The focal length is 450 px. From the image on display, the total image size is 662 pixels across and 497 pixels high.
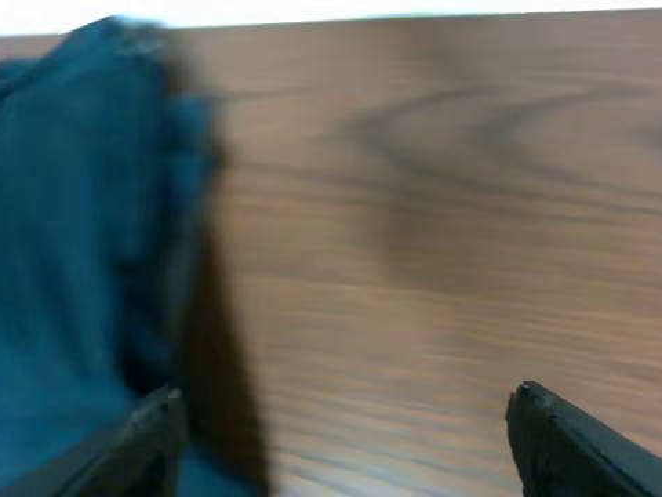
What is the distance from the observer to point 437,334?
0.274 meters

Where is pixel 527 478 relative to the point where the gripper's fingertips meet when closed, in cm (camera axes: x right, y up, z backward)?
(3.6, -1.2, 0.9)

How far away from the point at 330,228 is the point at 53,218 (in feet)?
0.549

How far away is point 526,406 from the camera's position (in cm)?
8.7

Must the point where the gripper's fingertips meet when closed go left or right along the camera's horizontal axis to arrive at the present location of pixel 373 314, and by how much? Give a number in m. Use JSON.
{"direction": "right", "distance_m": 0.024}

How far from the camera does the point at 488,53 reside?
12.48 inches

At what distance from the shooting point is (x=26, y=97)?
30.7cm

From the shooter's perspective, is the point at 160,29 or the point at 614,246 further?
the point at 160,29

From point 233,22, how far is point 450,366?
31.8cm

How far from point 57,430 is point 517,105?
1.159 ft

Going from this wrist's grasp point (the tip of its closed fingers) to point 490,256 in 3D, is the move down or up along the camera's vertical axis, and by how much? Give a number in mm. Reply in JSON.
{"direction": "up", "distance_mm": 29}

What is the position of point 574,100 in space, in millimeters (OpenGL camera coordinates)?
(164, 100, -294)

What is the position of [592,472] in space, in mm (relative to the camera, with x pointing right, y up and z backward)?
(39, -33, -65)

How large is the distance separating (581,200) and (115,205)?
0.941 feet

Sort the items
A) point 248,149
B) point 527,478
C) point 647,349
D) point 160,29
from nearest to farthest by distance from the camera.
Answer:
point 527,478 < point 647,349 < point 248,149 < point 160,29

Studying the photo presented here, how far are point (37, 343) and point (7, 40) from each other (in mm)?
328

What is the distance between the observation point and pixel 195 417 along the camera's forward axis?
0.292m

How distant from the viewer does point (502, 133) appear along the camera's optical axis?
0.299m

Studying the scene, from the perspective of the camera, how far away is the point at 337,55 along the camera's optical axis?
1.128ft

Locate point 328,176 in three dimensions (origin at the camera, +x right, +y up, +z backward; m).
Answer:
(-0.001, 0.051, -0.318)

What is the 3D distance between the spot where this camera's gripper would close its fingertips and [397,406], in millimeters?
187

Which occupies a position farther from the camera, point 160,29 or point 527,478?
point 160,29

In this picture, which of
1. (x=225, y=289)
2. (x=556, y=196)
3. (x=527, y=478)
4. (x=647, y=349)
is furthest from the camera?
(x=225, y=289)

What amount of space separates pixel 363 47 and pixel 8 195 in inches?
10.24

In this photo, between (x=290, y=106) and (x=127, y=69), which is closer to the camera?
(x=127, y=69)

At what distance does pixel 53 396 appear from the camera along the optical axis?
0.261 m

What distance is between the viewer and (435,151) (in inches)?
12.05
